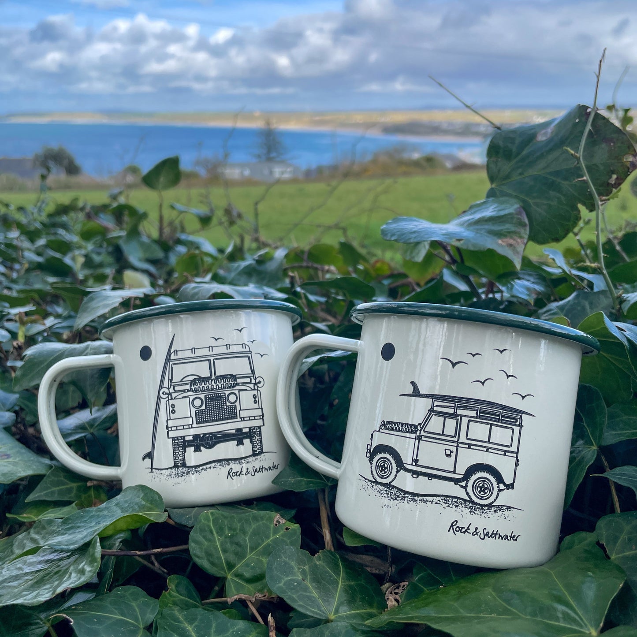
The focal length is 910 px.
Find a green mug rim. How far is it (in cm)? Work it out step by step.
Location: (478, 316)
Endpoints: (358, 305), (597, 339)
Apparent size = √((597 - 358)² + (339 - 305)²) = 241 px
Actual size ≈ 8.8 cm
Distance = focal length · actual size / apparent size = 910 · 8.8 / 241 = 33.2 cm
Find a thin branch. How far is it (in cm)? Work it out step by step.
Location: (592, 188)
Endpoints: (604, 50), (613, 306)
Apparent size = √((613 - 604)² + (306 - 50)²) = 256 px
Actual size ≈ 11.1 cm
Distance = focal length · actual size / apparent size = 910 · 11.1 / 256 = 39.5 cm
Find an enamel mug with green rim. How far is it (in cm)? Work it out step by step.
Location: (450, 430)
Endpoints: (303, 338), (562, 499)
Apparent size = √((562 - 303)² + (499 - 338)²) = 305 px
Actual size ≈ 11.2 cm
Distance = focal length · actual size / apparent size = 910 · 11.2 / 305 = 33.4 cm
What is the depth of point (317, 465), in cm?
37.1
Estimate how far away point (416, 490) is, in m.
0.332
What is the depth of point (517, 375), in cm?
33.0
